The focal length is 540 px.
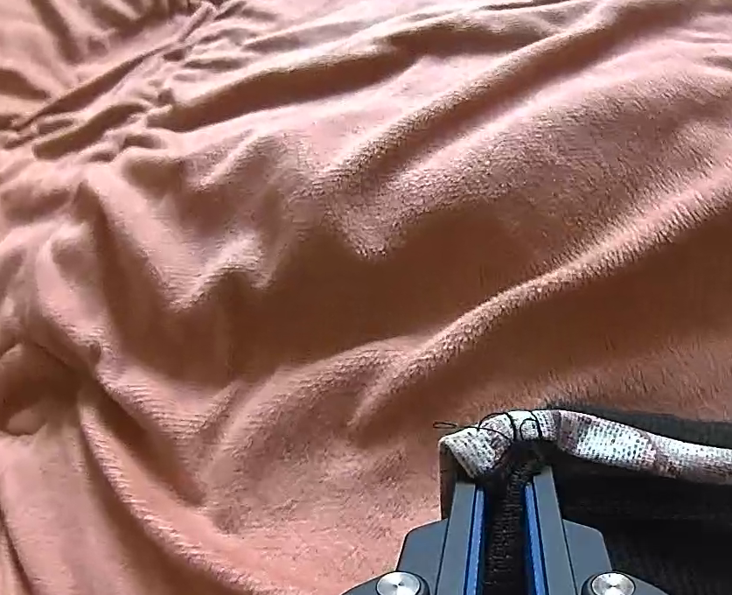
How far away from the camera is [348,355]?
161mm

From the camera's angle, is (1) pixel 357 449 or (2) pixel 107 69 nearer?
(1) pixel 357 449

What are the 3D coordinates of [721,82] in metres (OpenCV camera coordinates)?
(0.127, -0.086, 0.159)

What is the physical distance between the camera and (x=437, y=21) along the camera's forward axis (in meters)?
0.243

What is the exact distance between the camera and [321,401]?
0.516 ft

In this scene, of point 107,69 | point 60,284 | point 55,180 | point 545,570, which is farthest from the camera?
point 107,69

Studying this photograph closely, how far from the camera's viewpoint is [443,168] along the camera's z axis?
17.1cm

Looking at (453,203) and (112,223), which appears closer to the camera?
(453,203)

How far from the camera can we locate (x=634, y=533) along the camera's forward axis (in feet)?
0.351

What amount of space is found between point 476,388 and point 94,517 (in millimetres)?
141

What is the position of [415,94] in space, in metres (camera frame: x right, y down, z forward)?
(0.017, -0.083, 0.208)

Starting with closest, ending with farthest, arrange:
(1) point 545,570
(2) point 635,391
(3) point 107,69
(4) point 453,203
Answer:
(1) point 545,570
(2) point 635,391
(4) point 453,203
(3) point 107,69

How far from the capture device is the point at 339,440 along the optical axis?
150 mm

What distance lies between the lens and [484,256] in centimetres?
15.7

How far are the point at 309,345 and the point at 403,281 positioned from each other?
3.5cm

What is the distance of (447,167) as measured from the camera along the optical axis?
0.562ft

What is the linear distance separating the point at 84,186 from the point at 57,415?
0.107 m

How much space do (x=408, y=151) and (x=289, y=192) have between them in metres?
0.043

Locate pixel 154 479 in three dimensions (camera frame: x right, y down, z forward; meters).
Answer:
(-0.072, 0.056, 0.160)

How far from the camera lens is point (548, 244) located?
0.152 metres

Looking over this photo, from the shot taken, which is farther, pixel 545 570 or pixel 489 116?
pixel 489 116

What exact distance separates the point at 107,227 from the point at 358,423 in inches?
5.51

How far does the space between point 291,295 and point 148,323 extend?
59 millimetres
